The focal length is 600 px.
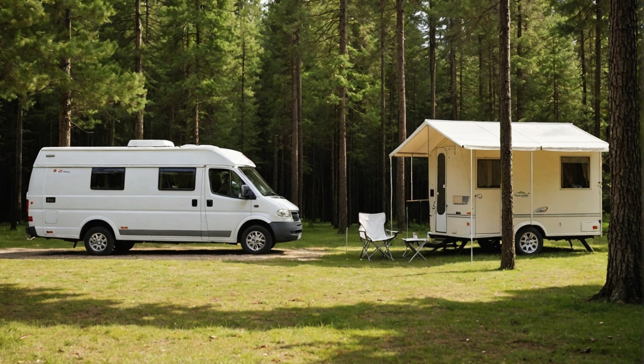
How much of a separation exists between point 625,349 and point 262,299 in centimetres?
437

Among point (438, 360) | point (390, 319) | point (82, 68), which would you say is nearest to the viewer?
point (438, 360)

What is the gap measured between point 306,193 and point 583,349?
41.5 meters

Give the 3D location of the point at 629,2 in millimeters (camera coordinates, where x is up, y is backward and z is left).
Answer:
(2085, -7004, -3571)

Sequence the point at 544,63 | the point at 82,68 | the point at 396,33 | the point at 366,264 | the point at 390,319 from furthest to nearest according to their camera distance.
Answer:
the point at 544,63
the point at 396,33
the point at 82,68
the point at 366,264
the point at 390,319

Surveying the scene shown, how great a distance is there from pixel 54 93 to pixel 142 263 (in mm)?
15987

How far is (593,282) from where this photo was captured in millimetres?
9297

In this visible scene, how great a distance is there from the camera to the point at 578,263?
11969 mm

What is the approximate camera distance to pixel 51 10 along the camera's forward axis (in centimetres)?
1764

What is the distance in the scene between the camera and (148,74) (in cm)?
2888

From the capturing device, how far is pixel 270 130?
36.1m

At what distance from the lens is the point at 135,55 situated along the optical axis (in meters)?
20.6

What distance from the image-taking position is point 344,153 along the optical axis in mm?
22031

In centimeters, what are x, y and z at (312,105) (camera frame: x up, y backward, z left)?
(405, -3212, 53)

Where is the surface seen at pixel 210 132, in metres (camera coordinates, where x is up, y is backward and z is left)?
(2.77, -33.59, 6.19)

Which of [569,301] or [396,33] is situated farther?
[396,33]

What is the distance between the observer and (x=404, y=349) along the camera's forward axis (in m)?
5.44

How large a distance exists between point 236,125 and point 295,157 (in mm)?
10302

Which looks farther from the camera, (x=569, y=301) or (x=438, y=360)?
(x=569, y=301)

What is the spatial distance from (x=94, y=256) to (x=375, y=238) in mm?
6279

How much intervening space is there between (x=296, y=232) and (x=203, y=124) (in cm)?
2155

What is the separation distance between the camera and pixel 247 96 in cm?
3550

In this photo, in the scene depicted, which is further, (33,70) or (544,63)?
(544,63)
